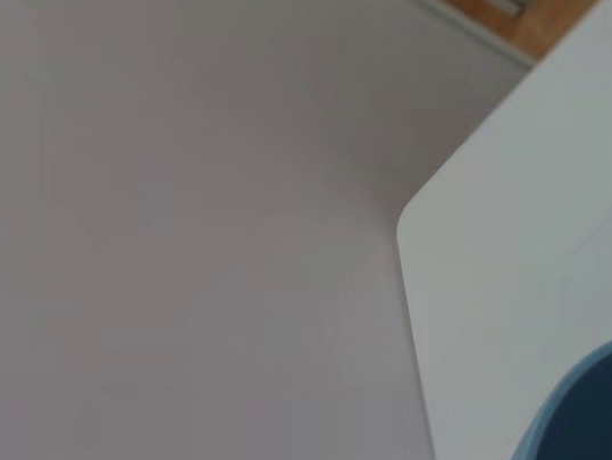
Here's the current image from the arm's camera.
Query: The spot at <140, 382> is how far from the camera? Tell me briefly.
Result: It's roughly 17.3 inches from the lens.
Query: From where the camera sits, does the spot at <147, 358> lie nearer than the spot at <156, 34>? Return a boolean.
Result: true
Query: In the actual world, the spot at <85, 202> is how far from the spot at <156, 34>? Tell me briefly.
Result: approx 10.4 inches
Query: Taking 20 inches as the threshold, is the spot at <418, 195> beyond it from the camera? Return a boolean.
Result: true
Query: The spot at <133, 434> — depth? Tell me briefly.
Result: 16.3 inches.
